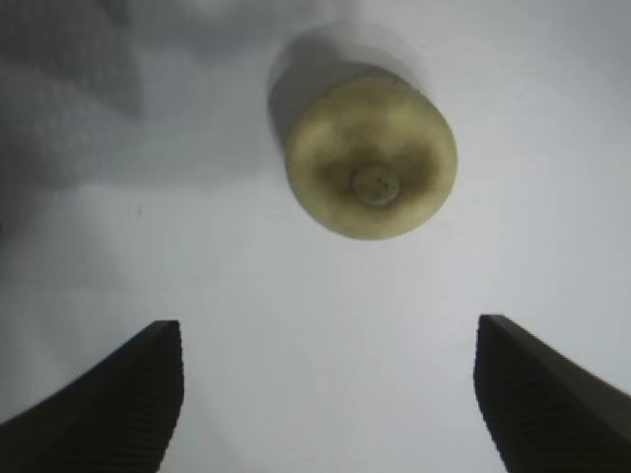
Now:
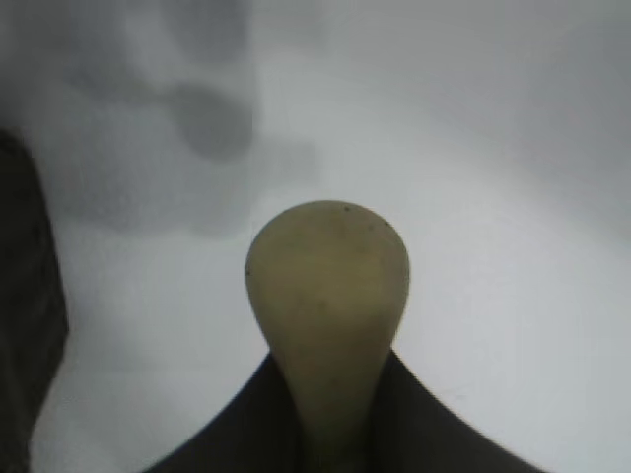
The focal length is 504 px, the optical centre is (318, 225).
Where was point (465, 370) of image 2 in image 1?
[405, 294]
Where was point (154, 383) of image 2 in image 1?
out of view
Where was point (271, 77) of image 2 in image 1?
out of view
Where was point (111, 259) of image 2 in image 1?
out of view
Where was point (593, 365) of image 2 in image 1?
[574, 279]
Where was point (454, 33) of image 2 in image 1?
out of view
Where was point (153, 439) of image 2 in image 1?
out of view
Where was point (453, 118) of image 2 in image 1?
out of view
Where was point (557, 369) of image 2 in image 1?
[527, 286]
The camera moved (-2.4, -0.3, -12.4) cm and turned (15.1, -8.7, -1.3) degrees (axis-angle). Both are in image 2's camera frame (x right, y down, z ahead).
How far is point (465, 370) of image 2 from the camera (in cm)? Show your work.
Match in image 1: (405, 294)
Lens distortion: small
With the camera's turn undone = (405, 294) rotated by (-15.1, 8.7, 1.3) degrees = (494, 447)
Parallax in y = 447 − 370 = 77 px
Pixels from centre = 447 − 225 = 222 px
Depth = (focal length × move down − pixels from centre × move ahead) ÷ parallax = (504 × (-0.3) − 222 × (-12.4)) ÷ 77 = (-151.2 − (-2752.8)) ÷ 77 = 2601.6 ÷ 77 = 33.8 cm
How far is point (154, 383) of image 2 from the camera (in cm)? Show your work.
Match in image 1: out of view, so can't triangulate
Depth by eye ≈ 34.6 cm
